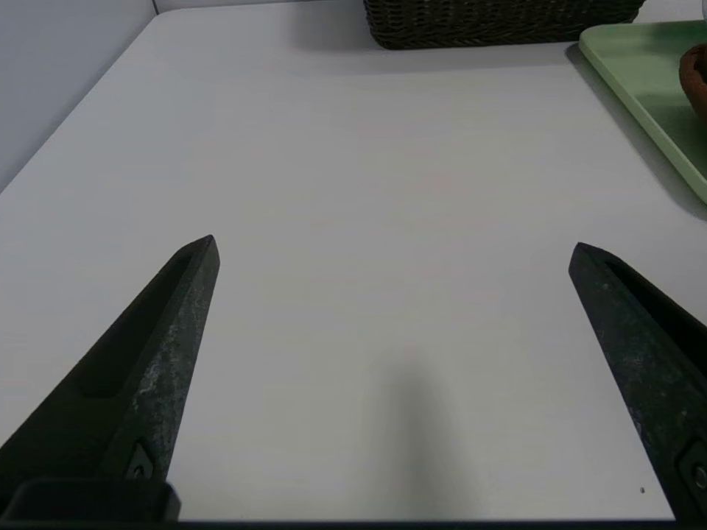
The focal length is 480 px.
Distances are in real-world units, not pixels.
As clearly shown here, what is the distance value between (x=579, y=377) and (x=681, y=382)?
0.116 m

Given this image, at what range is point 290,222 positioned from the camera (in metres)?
0.268

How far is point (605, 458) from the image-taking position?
0.165 meters

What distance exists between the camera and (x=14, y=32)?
333mm

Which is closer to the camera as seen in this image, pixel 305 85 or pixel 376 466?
pixel 376 466

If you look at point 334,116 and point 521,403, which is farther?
point 334,116

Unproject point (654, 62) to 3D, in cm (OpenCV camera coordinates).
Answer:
(24.4, -16.4, 38.0)

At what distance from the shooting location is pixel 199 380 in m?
0.199

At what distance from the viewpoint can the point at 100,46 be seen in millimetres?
445

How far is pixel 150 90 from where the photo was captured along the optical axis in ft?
1.340

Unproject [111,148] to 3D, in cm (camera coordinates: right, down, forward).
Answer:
(-17.5, -8.4, 34.3)

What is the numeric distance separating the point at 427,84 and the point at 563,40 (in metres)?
0.150

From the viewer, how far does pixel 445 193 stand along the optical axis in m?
0.277

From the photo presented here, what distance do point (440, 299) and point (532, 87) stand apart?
0.233 m

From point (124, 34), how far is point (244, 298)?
1.340ft

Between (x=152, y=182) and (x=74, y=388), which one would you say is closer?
(x=74, y=388)

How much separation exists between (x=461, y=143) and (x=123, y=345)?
10.75 inches

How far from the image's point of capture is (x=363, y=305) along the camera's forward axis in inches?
8.76

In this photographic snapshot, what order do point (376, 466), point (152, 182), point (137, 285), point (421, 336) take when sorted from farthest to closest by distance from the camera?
point (152, 182) > point (137, 285) > point (421, 336) > point (376, 466)

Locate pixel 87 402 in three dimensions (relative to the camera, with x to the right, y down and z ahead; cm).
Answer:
(-4.1, 2.1, 7.3)

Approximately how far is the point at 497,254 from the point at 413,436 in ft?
0.350

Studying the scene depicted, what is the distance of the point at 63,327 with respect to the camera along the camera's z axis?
0.741 ft

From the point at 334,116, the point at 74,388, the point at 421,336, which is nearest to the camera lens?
the point at 74,388
